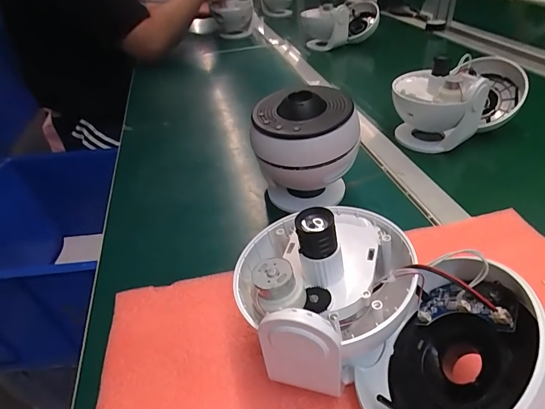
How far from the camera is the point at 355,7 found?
87.0cm

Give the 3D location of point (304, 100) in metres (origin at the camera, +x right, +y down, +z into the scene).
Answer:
(0.033, -0.102, 0.355)

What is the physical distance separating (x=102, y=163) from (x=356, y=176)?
0.712m

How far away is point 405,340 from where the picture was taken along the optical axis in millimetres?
250

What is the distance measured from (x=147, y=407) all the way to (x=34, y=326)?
23.42 inches

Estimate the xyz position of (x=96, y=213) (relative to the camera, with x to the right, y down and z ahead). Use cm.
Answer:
(-48.6, 2.7, 102.3)

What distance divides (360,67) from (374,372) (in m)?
0.874

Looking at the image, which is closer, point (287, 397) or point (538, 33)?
point (287, 397)

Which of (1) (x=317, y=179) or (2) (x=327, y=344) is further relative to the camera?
(1) (x=317, y=179)

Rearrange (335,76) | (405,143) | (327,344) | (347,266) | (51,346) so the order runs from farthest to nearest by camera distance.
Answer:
(335,76) → (51,346) → (405,143) → (347,266) → (327,344)

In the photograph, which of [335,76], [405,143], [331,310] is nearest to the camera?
[331,310]

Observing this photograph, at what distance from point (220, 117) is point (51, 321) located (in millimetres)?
504

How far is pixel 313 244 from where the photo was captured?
0.207 m

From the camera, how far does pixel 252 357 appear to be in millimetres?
268

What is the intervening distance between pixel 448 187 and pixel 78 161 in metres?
0.871

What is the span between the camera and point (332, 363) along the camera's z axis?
0.195 m

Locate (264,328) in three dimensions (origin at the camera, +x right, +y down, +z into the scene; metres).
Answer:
(-0.004, 0.067, 0.192)

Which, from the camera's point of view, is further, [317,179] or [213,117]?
[213,117]

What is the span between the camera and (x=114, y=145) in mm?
959

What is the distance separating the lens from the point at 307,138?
0.336 m

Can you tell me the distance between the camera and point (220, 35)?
1087mm

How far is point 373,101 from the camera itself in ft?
3.432

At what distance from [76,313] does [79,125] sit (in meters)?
0.529
